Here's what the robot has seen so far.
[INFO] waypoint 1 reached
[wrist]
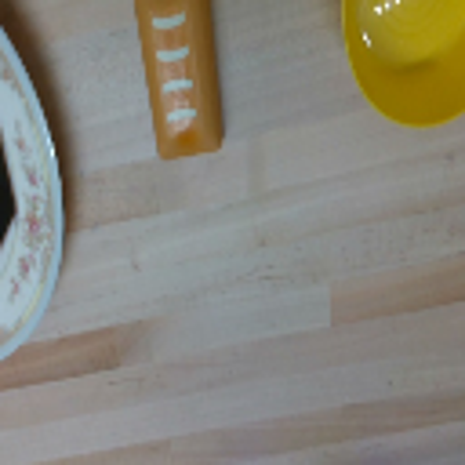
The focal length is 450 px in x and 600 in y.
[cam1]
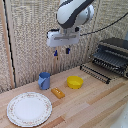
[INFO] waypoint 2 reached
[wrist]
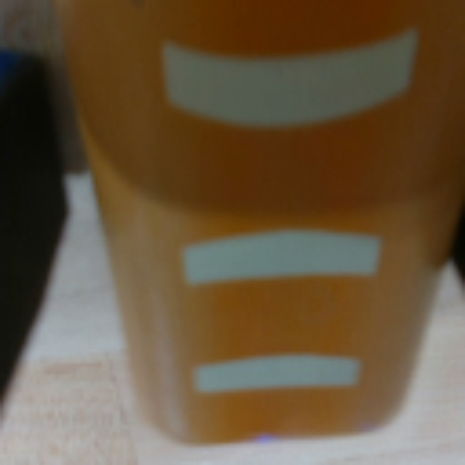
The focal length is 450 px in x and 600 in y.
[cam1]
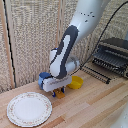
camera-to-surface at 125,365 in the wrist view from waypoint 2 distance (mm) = 99
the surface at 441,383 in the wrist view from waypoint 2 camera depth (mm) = 110
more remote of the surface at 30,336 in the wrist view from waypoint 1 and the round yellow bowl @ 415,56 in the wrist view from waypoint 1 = surface at 30,336 in the wrist view from waypoint 1
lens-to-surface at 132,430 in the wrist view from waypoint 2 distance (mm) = 113
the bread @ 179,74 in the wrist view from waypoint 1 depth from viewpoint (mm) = 306
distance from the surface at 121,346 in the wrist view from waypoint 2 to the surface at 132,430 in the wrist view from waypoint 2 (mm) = 25
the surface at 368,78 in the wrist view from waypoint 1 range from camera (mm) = 313
